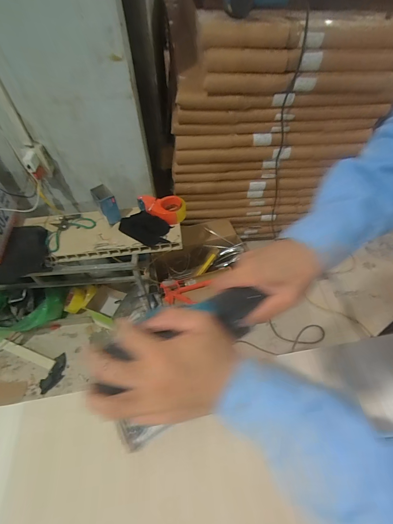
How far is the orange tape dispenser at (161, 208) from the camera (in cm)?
100.9
